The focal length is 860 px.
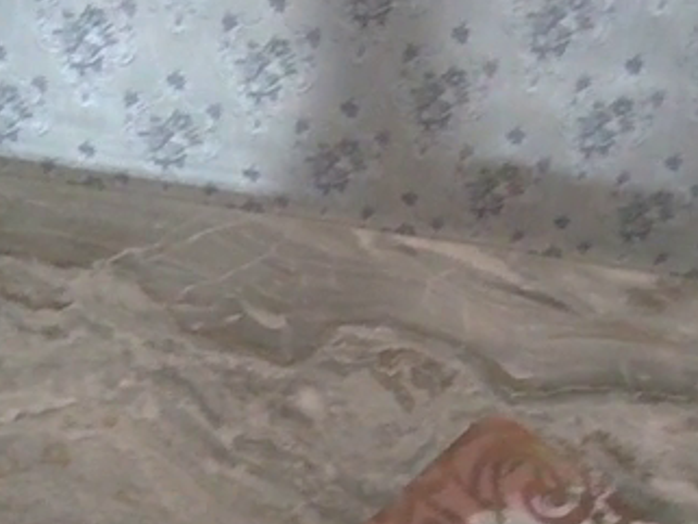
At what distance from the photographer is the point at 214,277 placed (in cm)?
54.6

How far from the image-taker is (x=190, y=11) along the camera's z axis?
0.54 m

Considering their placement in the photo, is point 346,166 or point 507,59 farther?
point 346,166

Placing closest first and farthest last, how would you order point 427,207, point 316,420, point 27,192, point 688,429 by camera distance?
point 316,420
point 688,429
point 27,192
point 427,207

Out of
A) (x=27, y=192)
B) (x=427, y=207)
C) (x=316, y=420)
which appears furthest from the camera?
(x=427, y=207)

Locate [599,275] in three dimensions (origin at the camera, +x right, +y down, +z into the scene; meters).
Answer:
(0.182, 0.010, 0.631)

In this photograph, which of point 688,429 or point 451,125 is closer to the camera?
point 688,429

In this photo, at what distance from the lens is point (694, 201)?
63.3 centimetres

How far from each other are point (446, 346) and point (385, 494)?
0.12 m

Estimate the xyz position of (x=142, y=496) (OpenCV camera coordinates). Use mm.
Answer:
(-103, 117, 414)

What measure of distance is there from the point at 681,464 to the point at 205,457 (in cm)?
27.9

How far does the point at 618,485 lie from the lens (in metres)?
0.48

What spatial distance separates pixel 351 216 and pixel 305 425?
0.653ft

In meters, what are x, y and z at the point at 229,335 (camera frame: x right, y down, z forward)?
(-0.072, 0.045, 0.509)

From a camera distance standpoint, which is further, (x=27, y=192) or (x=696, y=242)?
(x=696, y=242)

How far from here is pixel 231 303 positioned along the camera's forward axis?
1.738 ft

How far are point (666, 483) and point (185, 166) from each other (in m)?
0.38

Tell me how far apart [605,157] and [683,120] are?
0.182 ft

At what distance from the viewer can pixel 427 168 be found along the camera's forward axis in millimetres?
613

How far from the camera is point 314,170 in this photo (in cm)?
61.2

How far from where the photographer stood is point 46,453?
421 millimetres

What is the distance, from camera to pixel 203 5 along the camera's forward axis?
0.54 m

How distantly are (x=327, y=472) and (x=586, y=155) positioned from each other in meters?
0.30
